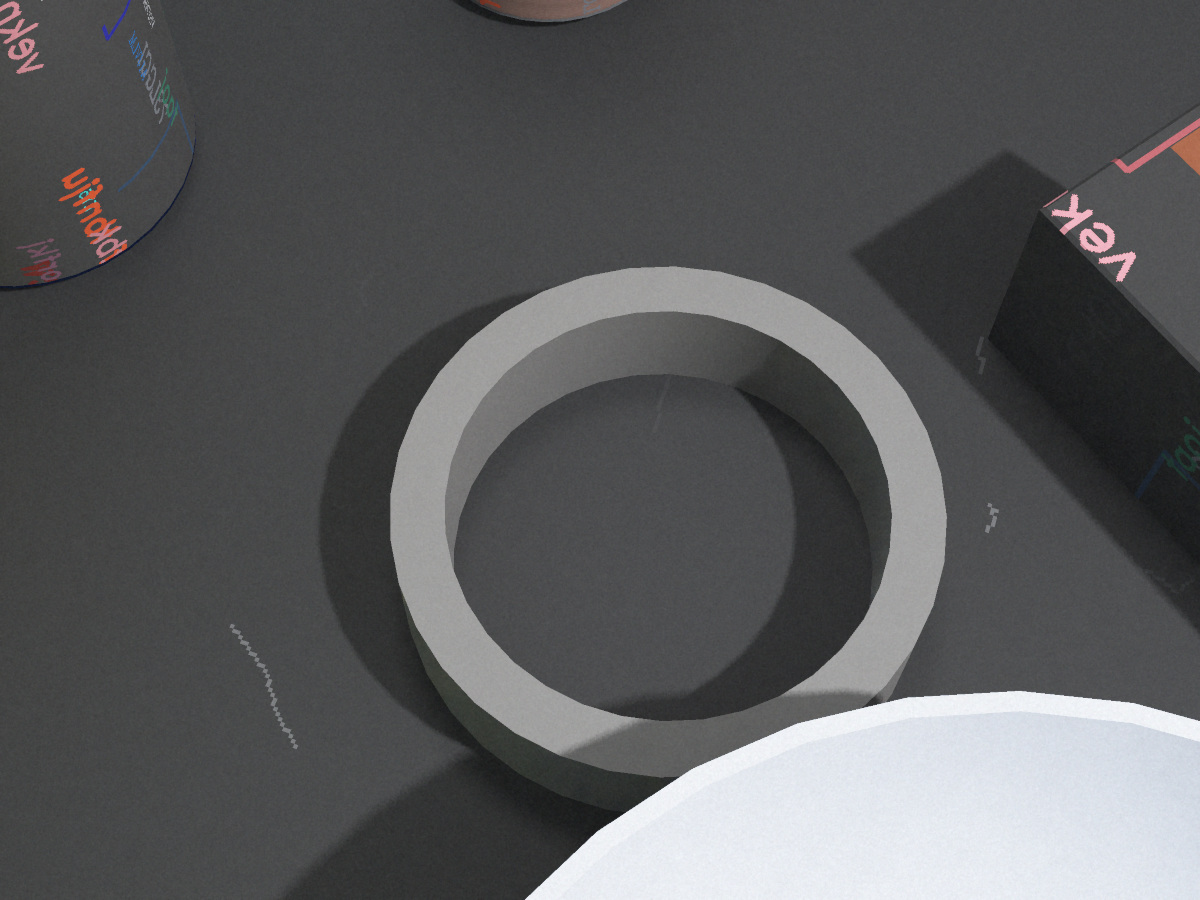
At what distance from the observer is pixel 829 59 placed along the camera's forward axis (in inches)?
15.37

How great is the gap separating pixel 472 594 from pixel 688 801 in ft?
0.283

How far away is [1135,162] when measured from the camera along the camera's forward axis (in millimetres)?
324

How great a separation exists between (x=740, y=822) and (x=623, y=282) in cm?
10.8

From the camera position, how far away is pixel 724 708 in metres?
0.330

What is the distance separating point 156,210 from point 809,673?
153 millimetres

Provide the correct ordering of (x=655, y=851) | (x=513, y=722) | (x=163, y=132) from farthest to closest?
(x=163, y=132), (x=513, y=722), (x=655, y=851)

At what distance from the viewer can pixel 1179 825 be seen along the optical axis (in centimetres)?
27.9

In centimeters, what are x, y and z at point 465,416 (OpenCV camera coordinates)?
(-2.3, -0.6, 32.7)

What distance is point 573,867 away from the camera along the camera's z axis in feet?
0.848

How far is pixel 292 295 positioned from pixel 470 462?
0.055 m

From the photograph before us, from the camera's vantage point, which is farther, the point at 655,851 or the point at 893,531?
the point at 893,531

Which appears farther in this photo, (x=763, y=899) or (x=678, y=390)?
(x=678, y=390)

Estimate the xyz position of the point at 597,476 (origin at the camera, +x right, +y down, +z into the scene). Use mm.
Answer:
(0, 5, 349)

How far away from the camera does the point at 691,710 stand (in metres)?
0.330

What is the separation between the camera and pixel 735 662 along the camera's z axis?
0.334 m

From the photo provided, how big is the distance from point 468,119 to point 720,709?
0.438ft

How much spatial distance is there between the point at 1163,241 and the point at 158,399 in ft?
0.603

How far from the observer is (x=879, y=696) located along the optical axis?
31.1 cm

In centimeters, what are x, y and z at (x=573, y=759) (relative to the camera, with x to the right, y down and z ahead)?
(-0.4, 4.9, 30.1)

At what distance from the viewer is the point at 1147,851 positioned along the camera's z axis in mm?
284

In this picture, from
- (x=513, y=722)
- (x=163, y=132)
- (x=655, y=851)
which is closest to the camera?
(x=655, y=851)
